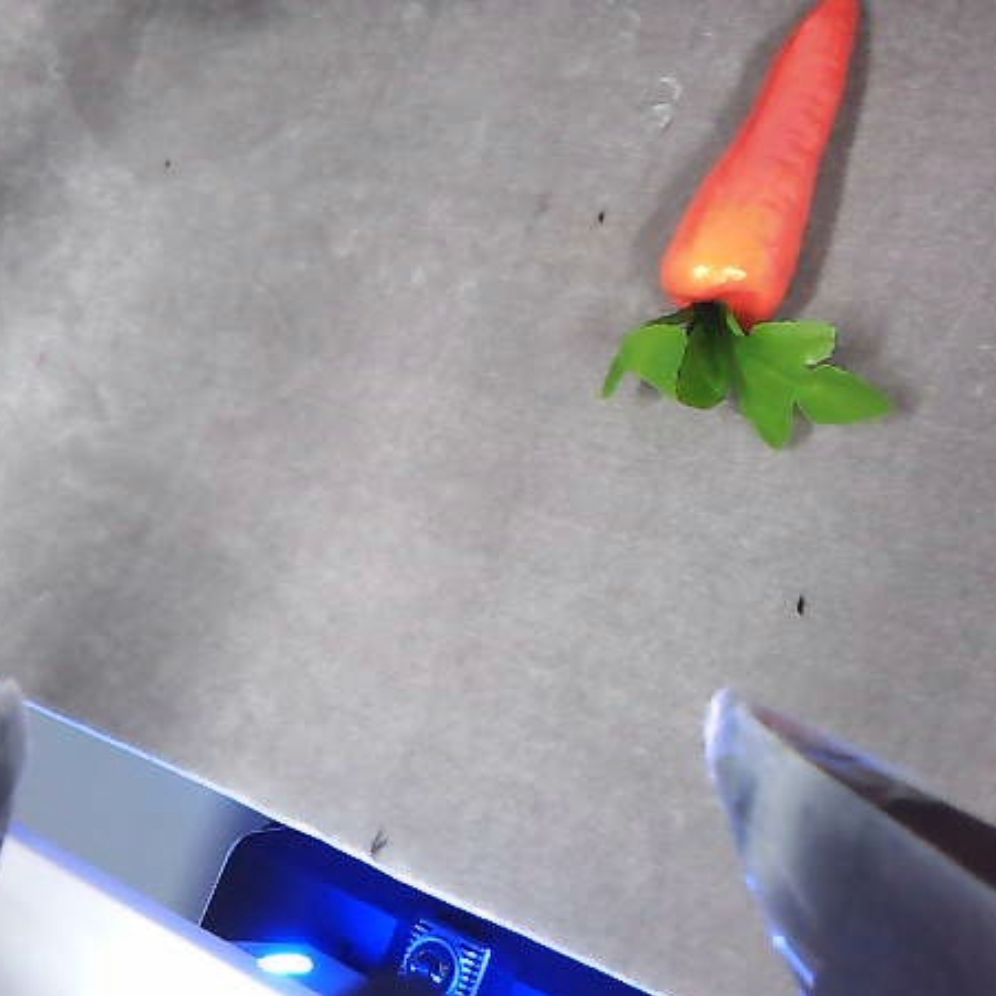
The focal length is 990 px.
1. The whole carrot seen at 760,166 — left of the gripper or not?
No
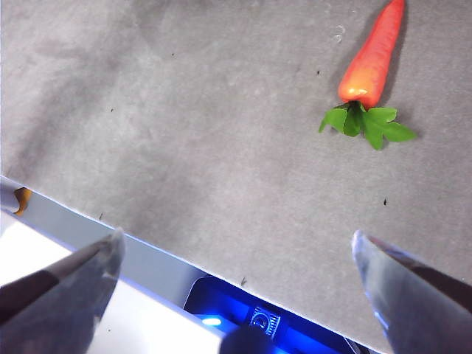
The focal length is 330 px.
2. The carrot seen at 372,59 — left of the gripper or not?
No
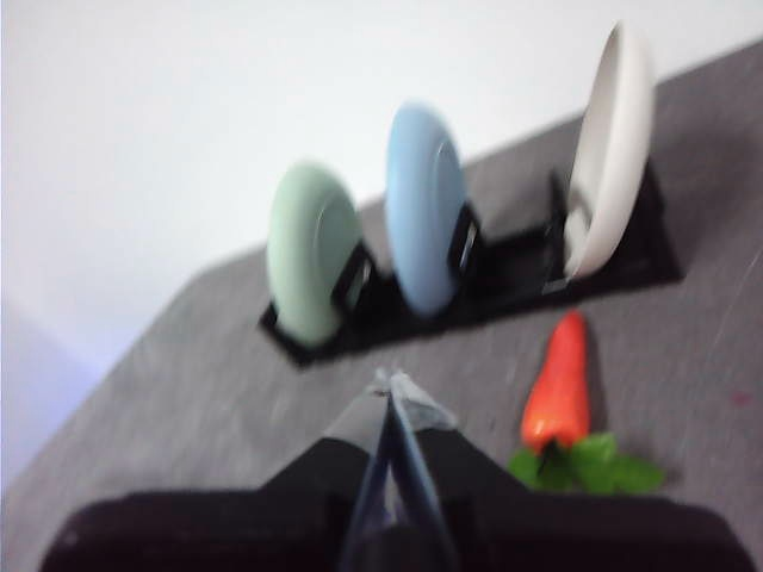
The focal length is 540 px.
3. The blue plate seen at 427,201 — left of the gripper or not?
No
